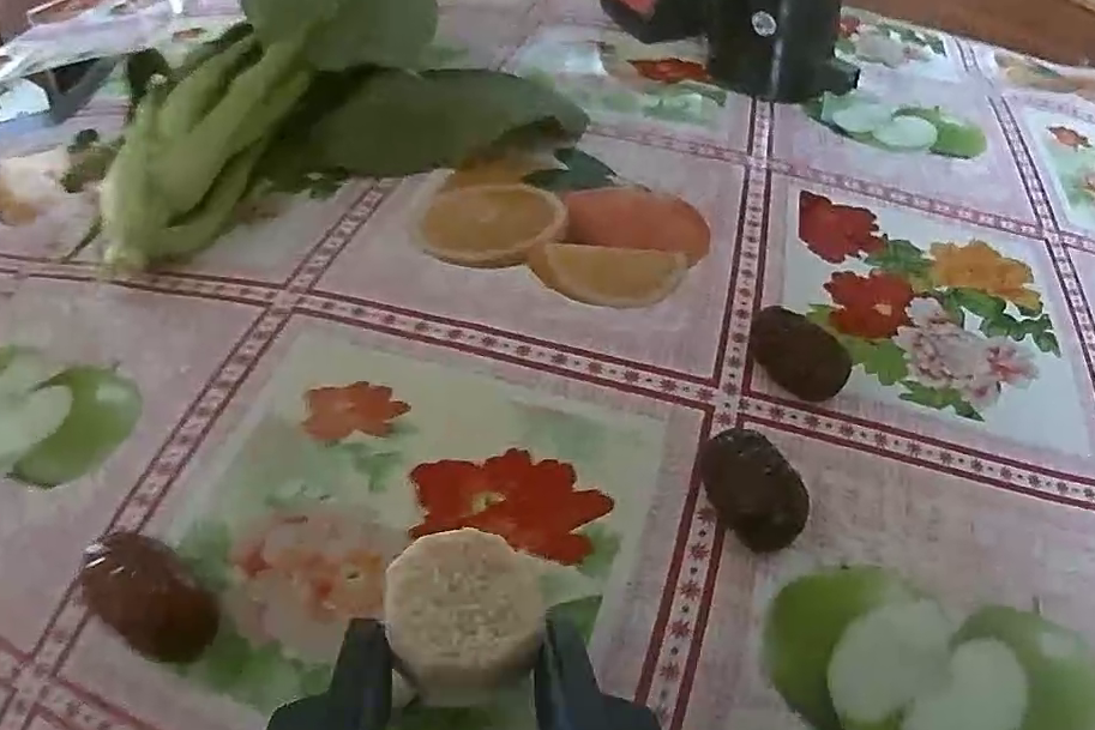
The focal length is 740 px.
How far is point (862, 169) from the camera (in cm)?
23.0
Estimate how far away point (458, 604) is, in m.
0.107
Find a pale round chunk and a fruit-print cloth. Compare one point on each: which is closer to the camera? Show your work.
Pale round chunk: at (462, 596), depth ≈ 10.8 cm
Fruit-print cloth: at (1069, 428), depth ≈ 14.9 cm
Compare the depths: 10.8 < 14.9
Closer: pale round chunk
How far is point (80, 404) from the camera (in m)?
0.184
